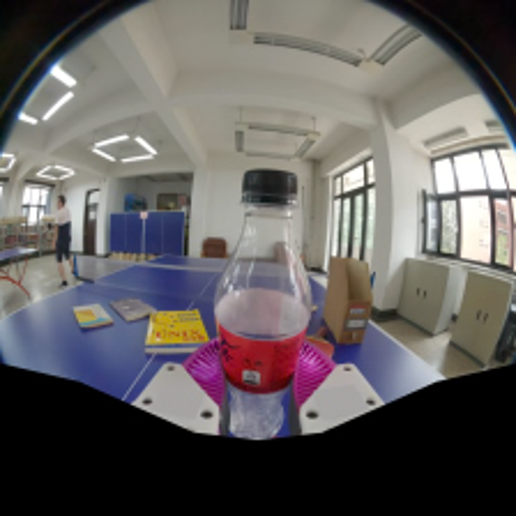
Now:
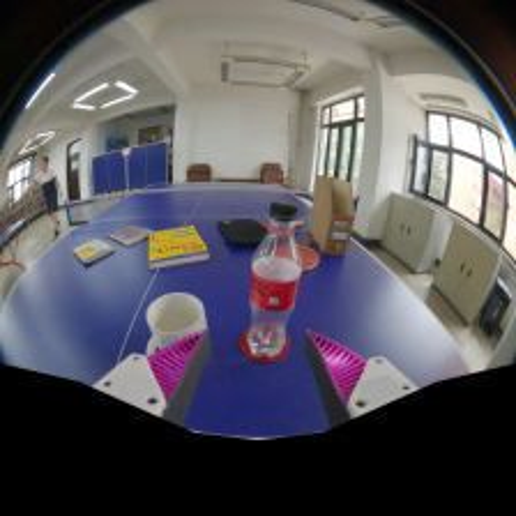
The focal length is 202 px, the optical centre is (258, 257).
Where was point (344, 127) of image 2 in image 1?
[355, 196]
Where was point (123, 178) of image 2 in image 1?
[139, 241]
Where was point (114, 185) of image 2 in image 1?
[130, 246]
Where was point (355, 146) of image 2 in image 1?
[367, 214]
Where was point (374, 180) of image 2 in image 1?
[387, 249]
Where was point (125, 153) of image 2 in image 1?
[143, 216]
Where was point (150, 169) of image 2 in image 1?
[167, 237]
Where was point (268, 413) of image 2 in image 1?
out of view
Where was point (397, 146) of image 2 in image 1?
[408, 207]
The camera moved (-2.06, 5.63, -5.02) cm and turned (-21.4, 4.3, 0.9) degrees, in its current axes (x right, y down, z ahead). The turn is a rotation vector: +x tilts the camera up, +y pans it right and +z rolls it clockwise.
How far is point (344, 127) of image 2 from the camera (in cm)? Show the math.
In image 1: (355, 196)
Lens distortion: too large to triangulate
Depth by eye ≈ 376.2 cm
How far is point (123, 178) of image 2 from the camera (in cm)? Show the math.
In image 1: (139, 241)
Lens distortion: too large to triangulate
Depth by eye ≈ 505.5 cm
